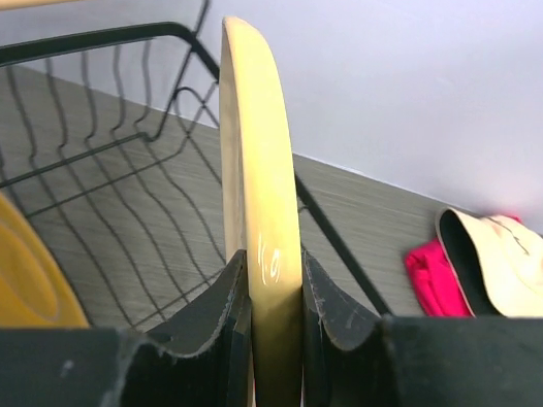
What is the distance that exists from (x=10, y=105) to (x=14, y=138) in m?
0.038

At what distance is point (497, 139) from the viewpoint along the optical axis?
0.478m

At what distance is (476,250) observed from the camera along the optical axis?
52.7 centimetres

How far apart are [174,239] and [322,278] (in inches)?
13.17

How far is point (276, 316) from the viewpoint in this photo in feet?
0.331

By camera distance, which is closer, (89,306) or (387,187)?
(89,306)

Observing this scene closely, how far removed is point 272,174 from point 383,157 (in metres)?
0.452

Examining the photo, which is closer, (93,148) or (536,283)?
(93,148)

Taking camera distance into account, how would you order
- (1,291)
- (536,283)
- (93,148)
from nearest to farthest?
(1,291) < (93,148) < (536,283)

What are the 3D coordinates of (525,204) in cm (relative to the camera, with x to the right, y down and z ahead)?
(39.1, 0.1, 60.5)

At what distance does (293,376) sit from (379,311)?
0.758 feet

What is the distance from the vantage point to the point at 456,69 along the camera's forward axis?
1.284 feet

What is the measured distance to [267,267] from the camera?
102 millimetres

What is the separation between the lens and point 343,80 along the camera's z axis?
41.9 cm

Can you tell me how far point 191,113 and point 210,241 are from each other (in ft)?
0.515

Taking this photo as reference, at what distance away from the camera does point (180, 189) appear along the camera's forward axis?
442mm

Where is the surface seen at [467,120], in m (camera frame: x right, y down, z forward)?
(0.222, -0.095, 0.452)

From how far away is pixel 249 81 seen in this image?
11.7 centimetres

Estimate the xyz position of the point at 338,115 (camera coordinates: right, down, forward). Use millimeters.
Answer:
(77, -101, 467)

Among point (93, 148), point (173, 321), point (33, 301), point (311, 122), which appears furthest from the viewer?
point (311, 122)

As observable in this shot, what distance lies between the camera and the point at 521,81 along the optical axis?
397mm

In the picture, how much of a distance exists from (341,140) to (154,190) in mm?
233

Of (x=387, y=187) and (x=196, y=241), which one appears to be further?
(x=387, y=187)
